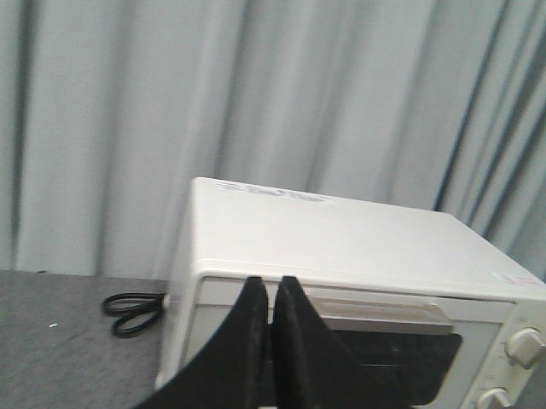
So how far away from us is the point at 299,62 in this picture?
~56.2cm.

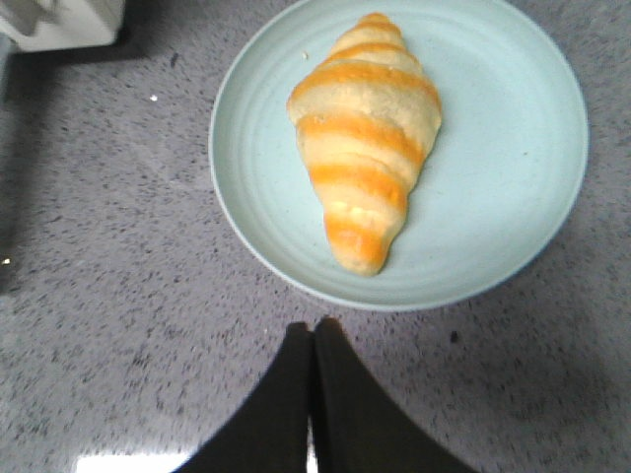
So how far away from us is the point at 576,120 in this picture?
~25.1cm.

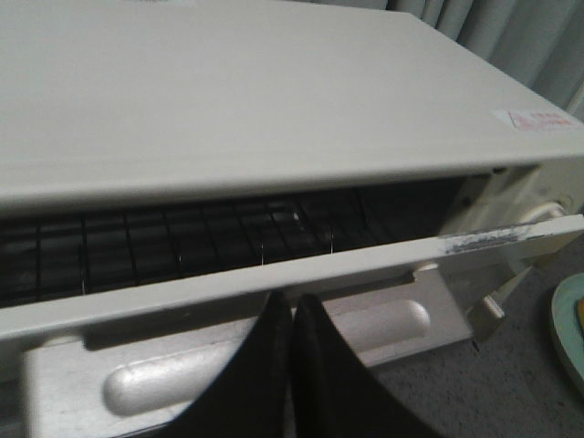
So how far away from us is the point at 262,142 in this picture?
~16.0cm.

